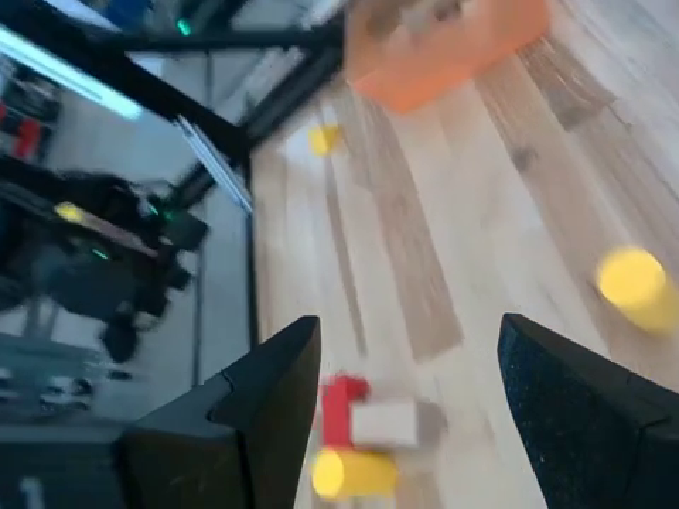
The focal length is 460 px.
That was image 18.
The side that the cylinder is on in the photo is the right.
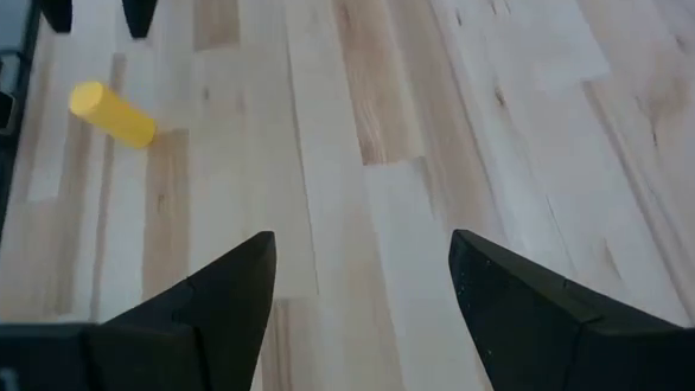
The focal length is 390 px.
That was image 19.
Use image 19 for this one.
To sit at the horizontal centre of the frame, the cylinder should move right.
